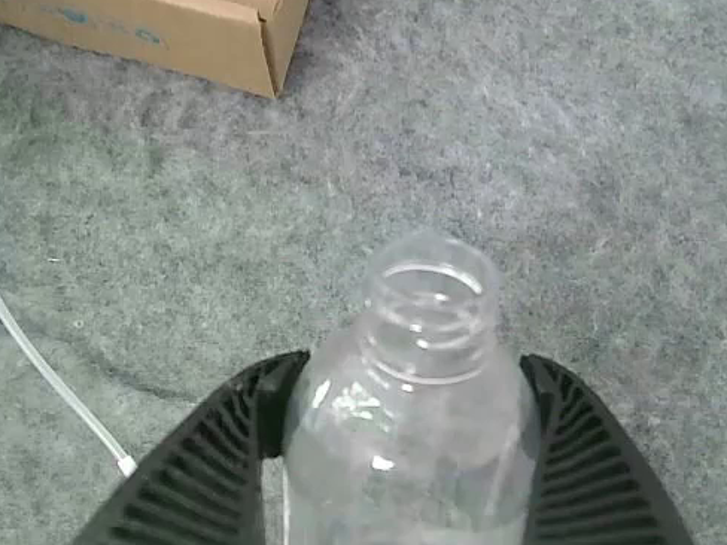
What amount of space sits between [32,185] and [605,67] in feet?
0.672

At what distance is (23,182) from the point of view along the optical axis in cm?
23.7

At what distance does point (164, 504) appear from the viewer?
0.307 feet

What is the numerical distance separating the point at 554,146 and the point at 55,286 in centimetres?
17.7

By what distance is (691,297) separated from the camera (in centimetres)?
22.9

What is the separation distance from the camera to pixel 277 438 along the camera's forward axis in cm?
12.3

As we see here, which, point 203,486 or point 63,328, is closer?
point 203,486

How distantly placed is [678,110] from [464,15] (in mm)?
85

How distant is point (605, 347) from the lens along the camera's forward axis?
0.744ft

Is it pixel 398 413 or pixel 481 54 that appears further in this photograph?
pixel 481 54

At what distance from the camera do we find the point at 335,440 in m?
0.119

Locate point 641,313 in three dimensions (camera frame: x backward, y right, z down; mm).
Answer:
(-228, 97, 14)

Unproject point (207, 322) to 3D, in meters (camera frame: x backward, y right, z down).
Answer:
(-0.230, -0.052, 0.017)

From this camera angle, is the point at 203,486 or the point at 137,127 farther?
the point at 137,127

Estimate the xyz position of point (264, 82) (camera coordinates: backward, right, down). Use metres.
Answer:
(-0.224, -0.033, -0.063)

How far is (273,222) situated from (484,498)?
13.9cm

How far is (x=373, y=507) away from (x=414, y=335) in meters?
0.031

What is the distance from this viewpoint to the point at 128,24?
213 millimetres

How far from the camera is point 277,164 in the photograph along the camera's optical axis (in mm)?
236

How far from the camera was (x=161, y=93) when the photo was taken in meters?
0.239

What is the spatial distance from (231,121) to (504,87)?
0.320 ft
